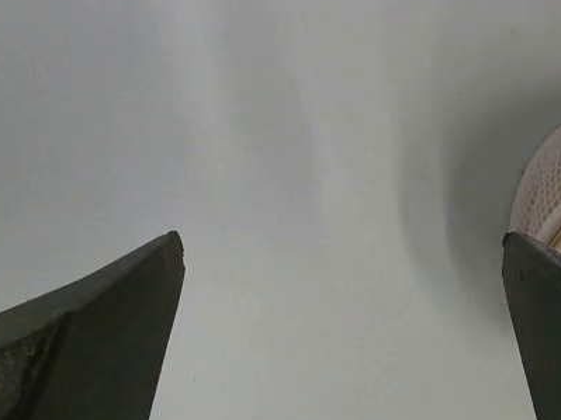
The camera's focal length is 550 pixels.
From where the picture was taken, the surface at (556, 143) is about 27 centimetres away.
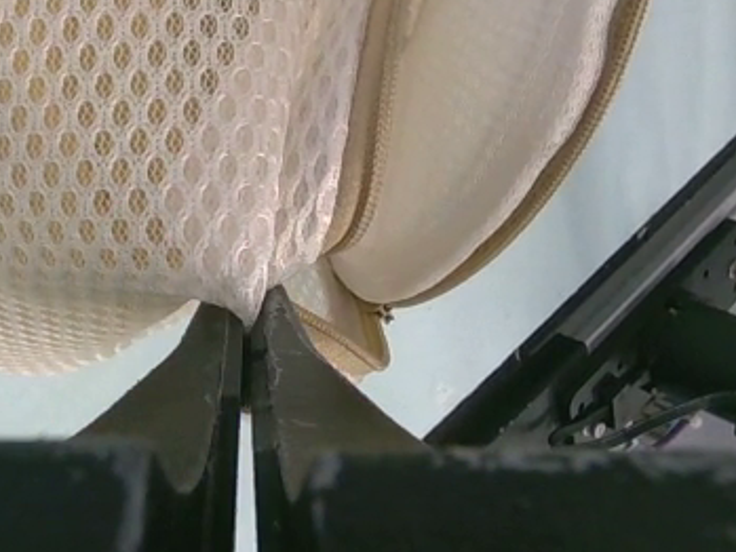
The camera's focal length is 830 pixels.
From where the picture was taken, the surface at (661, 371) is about 54 centimetres away.
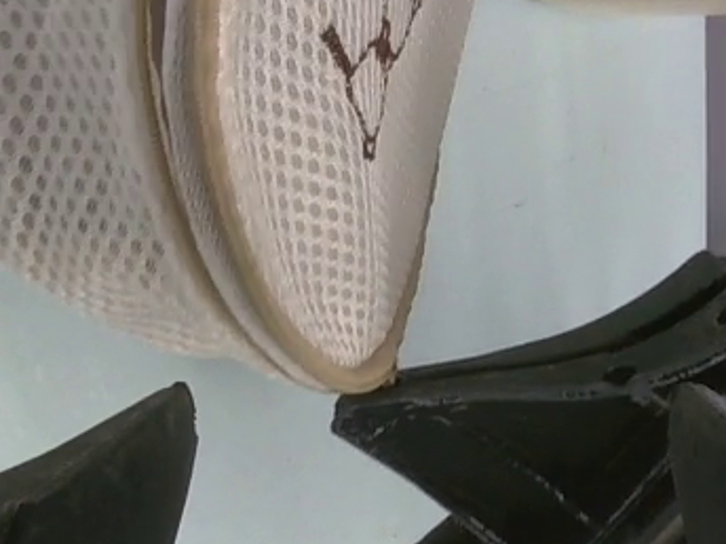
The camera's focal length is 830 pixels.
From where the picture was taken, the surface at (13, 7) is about 16 centimetres away.
